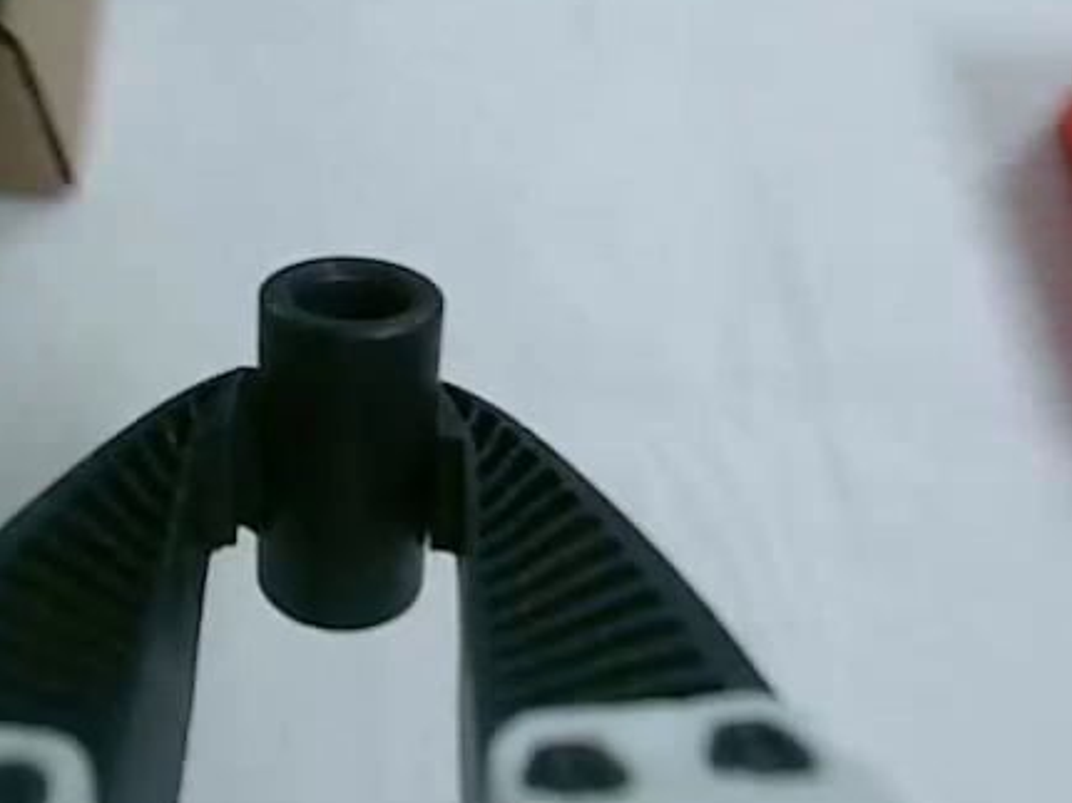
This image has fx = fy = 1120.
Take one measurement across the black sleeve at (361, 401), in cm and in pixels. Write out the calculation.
Actual size ≈ 4.4 cm
Opposite edges: (358, 628), (364, 260)
Size in the image = √((364 − 358)² + (628 − 260)²) = 368 px
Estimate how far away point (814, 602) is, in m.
0.21
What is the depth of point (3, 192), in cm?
25.6
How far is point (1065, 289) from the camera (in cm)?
24.9
